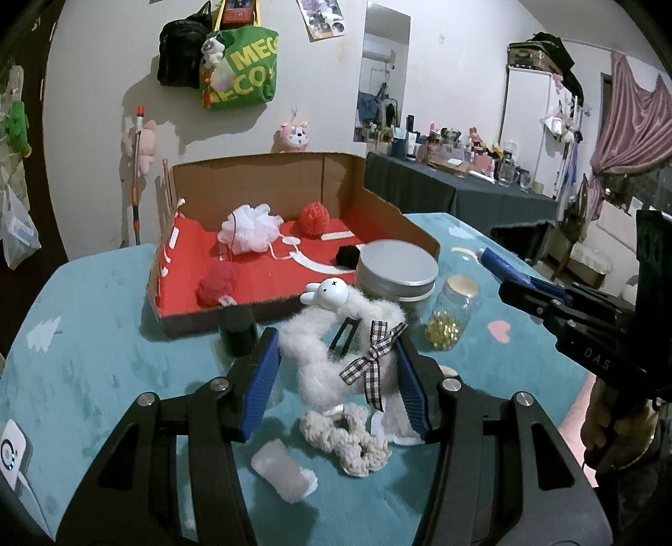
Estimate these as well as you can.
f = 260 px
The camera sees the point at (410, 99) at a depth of 125 cm.
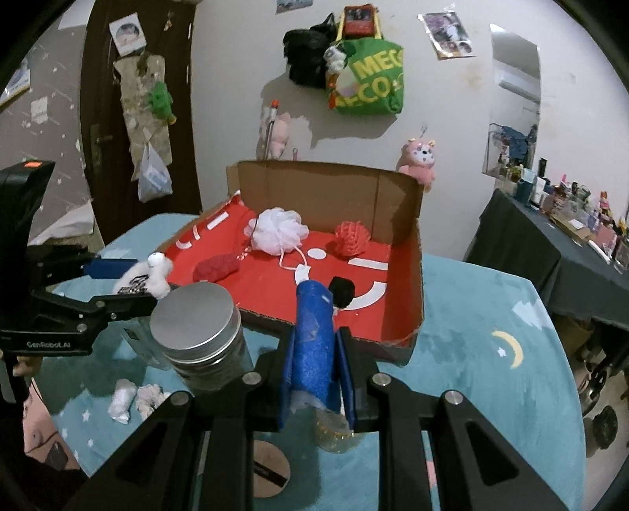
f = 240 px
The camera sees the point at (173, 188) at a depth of 129 cm.
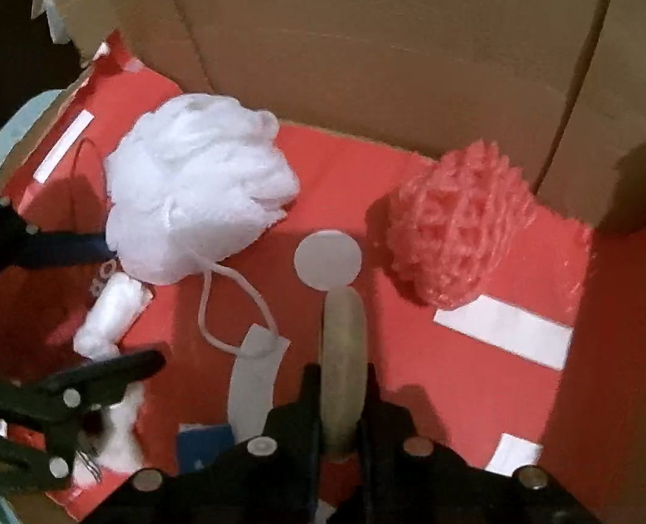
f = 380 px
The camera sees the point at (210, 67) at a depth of 21 cm.
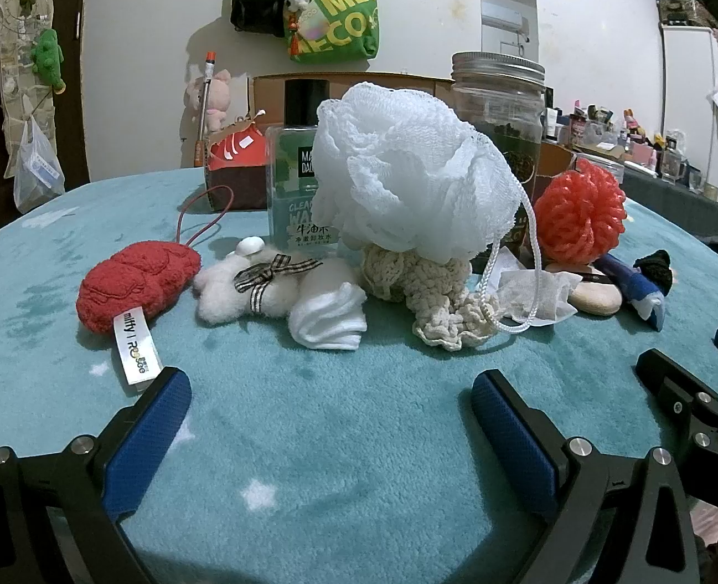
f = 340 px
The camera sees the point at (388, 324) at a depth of 15 cm.
